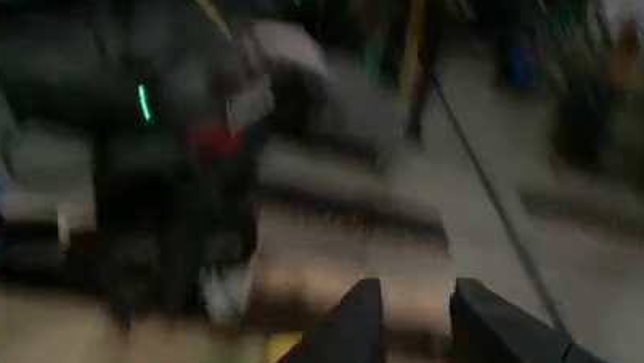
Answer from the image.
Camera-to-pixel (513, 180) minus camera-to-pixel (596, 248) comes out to 0.67 metres.
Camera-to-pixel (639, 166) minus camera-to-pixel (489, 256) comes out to 1.49 metres.
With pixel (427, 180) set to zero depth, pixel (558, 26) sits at 1.03 metres.
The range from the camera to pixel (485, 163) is 3.76 metres.
